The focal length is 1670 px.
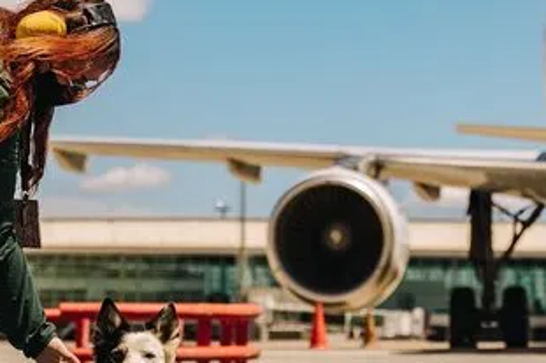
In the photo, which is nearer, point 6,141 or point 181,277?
point 6,141

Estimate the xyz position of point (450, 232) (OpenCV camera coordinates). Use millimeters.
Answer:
(6512, 1866, 61159)

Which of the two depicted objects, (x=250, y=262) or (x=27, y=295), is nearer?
(x=27, y=295)

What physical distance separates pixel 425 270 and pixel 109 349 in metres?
59.0

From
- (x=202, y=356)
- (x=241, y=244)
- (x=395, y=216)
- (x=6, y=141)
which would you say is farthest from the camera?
(x=241, y=244)

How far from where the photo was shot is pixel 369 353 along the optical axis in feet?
73.2

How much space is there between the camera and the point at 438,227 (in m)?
61.7

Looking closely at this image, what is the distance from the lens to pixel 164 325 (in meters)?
3.96

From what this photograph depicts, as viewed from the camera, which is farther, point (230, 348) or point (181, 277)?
point (181, 277)

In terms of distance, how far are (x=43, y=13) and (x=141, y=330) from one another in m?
0.80

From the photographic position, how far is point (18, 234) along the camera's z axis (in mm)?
4046

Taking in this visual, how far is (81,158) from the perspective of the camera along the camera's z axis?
23.1 metres

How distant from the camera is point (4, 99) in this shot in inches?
149

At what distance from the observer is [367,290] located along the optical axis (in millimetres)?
18687

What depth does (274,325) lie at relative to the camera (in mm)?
49935

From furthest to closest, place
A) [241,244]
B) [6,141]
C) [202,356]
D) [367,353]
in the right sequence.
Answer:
[241,244] → [367,353] → [202,356] → [6,141]

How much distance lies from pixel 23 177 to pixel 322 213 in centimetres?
1508

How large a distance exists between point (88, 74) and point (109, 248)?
5689cm

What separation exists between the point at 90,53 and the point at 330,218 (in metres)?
15.3

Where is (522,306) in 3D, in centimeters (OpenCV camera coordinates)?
(351, 176, 2340)

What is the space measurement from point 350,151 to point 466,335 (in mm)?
3545

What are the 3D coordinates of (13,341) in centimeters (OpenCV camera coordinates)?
(-59, 36, 380)

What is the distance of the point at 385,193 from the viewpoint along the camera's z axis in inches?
743
